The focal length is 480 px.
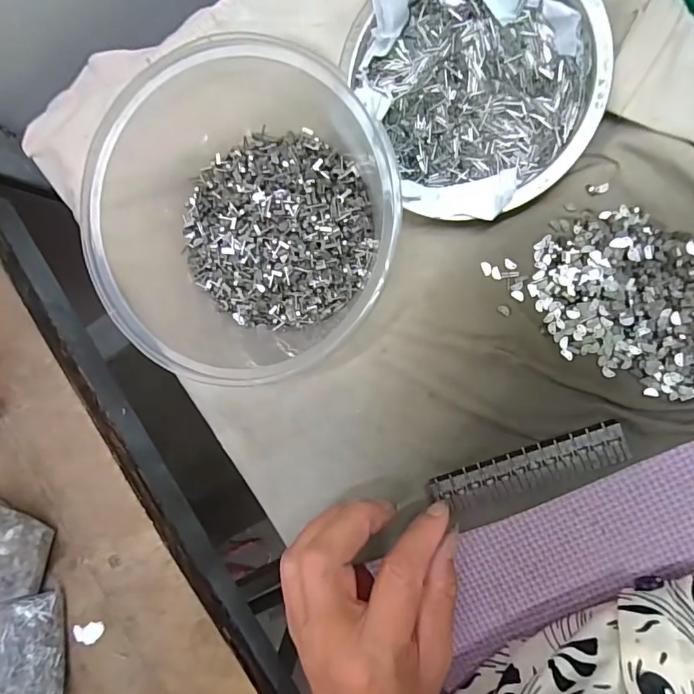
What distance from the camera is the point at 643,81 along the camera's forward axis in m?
0.209

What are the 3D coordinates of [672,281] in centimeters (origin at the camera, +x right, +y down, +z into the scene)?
(15.3, -3.1, 22.3)

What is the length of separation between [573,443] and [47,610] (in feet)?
1.000

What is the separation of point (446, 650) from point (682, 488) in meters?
0.143

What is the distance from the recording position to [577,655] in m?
0.204

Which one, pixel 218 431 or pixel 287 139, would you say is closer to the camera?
pixel 287 139

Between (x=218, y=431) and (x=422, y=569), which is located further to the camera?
(x=218, y=431)

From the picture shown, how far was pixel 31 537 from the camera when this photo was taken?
26.4 cm

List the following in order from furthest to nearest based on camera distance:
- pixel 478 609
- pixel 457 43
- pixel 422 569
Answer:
1. pixel 478 609
2. pixel 457 43
3. pixel 422 569

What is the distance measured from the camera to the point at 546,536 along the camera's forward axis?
0.256 metres

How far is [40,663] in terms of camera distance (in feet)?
0.899

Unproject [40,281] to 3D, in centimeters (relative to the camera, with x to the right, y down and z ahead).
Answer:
(-19.3, -4.1, 30.0)

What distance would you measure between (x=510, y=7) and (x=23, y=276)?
0.991ft

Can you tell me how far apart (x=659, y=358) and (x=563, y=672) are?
0.148 meters

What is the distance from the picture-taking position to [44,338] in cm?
27.4

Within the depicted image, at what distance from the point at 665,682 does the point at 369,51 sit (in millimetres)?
305

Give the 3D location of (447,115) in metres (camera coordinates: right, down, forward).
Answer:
(0.051, -0.116, 0.239)

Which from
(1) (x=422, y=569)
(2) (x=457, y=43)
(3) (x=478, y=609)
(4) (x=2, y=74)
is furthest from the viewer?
(4) (x=2, y=74)

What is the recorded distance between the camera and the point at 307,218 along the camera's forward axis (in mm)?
246

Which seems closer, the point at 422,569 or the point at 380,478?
the point at 422,569

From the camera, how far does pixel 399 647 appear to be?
0.631 ft

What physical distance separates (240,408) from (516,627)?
0.198 m

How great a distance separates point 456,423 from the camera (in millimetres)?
256
